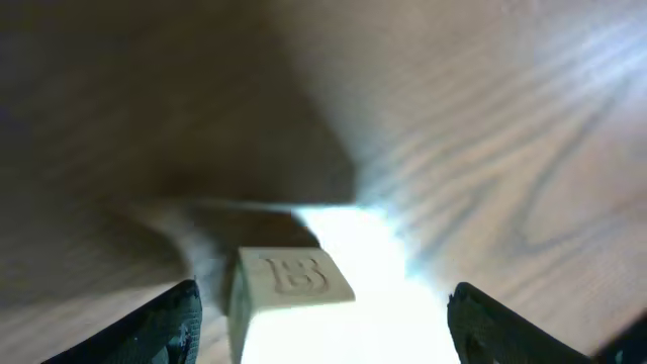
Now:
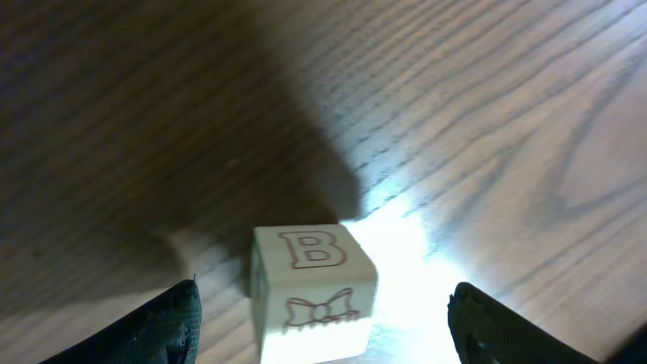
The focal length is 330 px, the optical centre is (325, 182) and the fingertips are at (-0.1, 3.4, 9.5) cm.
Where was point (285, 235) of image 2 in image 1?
[270, 258]
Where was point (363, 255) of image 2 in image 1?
[343, 281]
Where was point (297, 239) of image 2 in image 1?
[281, 262]
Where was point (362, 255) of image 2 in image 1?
[342, 281]
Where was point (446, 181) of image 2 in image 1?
[423, 214]
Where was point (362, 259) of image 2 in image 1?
[342, 285]
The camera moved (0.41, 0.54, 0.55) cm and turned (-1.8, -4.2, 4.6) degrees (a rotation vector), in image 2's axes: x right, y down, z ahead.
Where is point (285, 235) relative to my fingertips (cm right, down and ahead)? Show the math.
In image 1: (270, 258)
Lens distortion: small
With the camera's turn undone = (270, 258) rotated by (1.8, 4.2, -4.6) degrees = (301, 250)
Parallax in x = 301 − 285 = 16 px
Pixels from centre = 301 − 325 = -24 px
Depth = (focal length × move right − pixels from centre × move ahead) / parallax = (330 × 0.41 − (-24) × 0.55) / 16 = (135.3 − (-13.2)) / 16 = 148.5 / 16 = 9.3 cm
Right of the camera = (x − centre x) × depth / focal length = (285 − 325) × 9.3 / 330 = -1.1 cm
Down from the camera = (y − centre y) × depth / focal length = (235 − 182) × 9.3 / 330 = 1.5 cm
From the fingertips = (right, down, depth) − fingertips = (-1.1, 1.5, 9.3) − (-0.1, 3.4, 9.5) = (-1.0, -1.9, -0.2) cm
Would closing now pinch that exact spot? no
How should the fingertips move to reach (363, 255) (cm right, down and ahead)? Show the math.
In image 1: (343, 281)
Lens distortion: small
With the camera's turn undone = (343, 281) rotated by (1.8, 4.2, -4.6) degrees = (375, 268)
Parallax in y = 268 − 255 = 13 px
Pixels from centre = 268 − 182 = 86 px
Depth = (focal length × move down − pixels from centre × move ahead) / parallax = (330 × 0.54 − 86 × 0.55) / 13 = (178.2 − 47.3) / 13 = 130.9 / 13 = 10.1 cm
Right of the camera = (x − centre x) × depth / focal length = (363 − 325) × 10.1 / 330 = 1.2 cm
Down from the camera = (y − centre y) × depth / focal length = (255 − 182) × 10.1 / 330 = 2.2 cm
From the fingertips = (right, down, depth) − fingertips = (1.2, 2.2, 10.1) − (-0.1, 3.4, 9.5) = (1.3, -1.2, 0.6) cm
Would closing now pinch that exact spot? maybe
